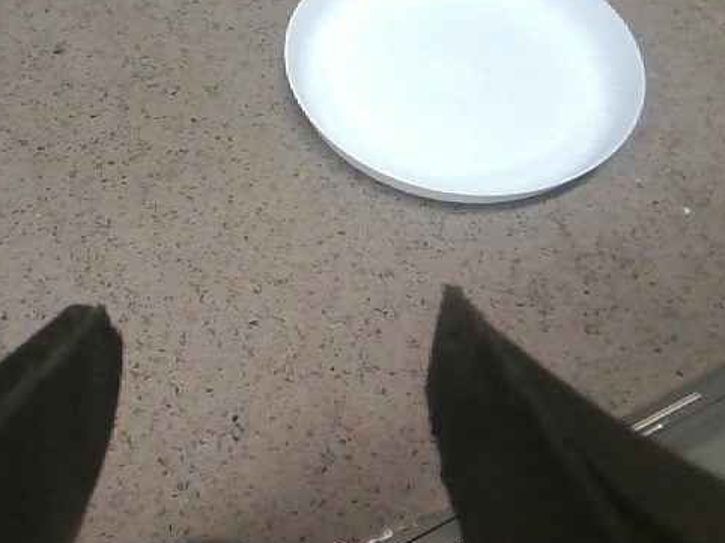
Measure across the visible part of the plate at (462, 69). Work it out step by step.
Actual size: about 18.1 cm
Edge pixels: (288, 72), (643, 72)
Size in pixels = 643 - 288 = 355 px
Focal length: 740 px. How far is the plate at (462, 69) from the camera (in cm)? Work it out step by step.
Depth = focal length * actual size / size in pixels = 740 * 18.1 / 355 = 37.7 cm
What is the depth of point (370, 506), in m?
0.277
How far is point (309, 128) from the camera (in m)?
0.380
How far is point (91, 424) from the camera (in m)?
0.105
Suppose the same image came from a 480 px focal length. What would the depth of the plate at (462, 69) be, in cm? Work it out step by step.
Depth = focal length * actual size / size in pixels = 480 * 18.1 / 355 = 24.5 cm
